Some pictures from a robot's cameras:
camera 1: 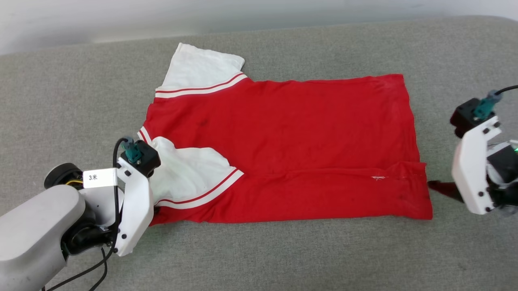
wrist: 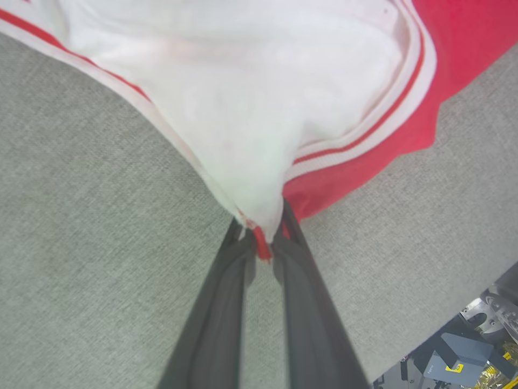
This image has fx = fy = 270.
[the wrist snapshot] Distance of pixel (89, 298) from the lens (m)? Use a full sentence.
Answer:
From where the picture was taken, pixel (89, 298) is about 0.14 m away.
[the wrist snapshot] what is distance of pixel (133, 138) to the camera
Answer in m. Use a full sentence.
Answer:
The camera is separated from pixel (133, 138) by 0.12 m.
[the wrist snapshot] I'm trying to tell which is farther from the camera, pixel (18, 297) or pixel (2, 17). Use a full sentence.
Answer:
Of the two, pixel (18, 297) and pixel (2, 17), the farther is pixel (18, 297).
